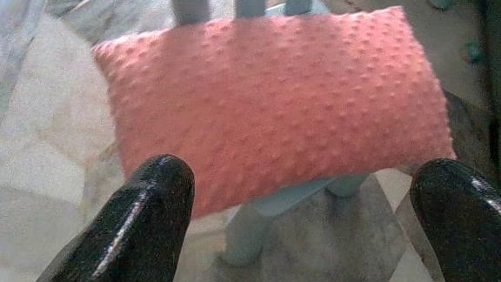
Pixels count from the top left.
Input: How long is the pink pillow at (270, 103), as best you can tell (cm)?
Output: approx. 39.5 cm
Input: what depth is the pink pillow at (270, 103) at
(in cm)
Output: approx. 37.8 cm
